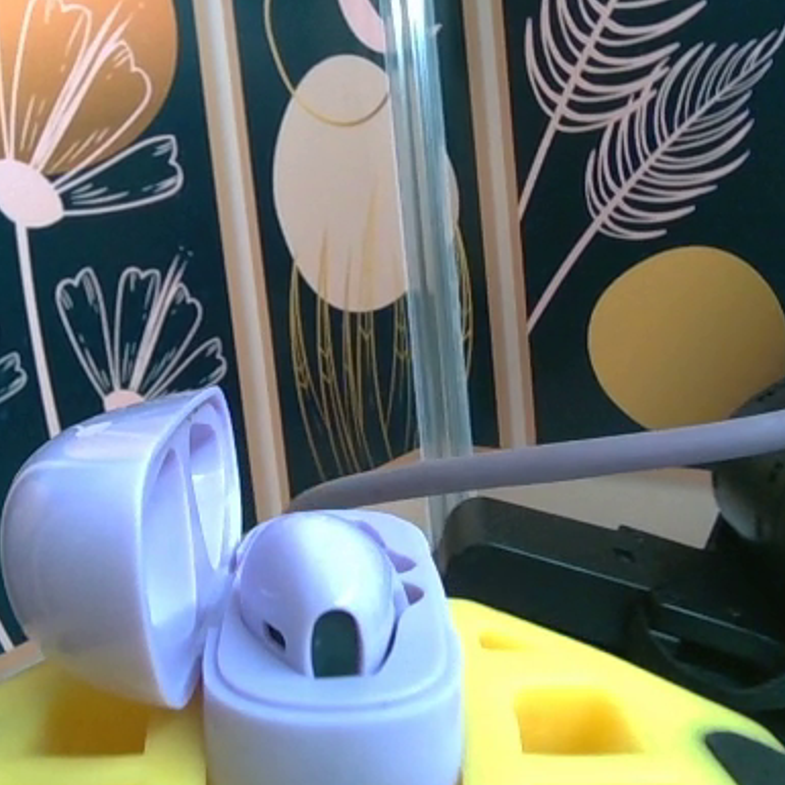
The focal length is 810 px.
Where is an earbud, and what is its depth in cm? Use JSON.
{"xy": [319, 586], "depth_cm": 6.2}
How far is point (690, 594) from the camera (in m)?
0.20
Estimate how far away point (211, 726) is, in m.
0.06
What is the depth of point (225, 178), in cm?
67.0
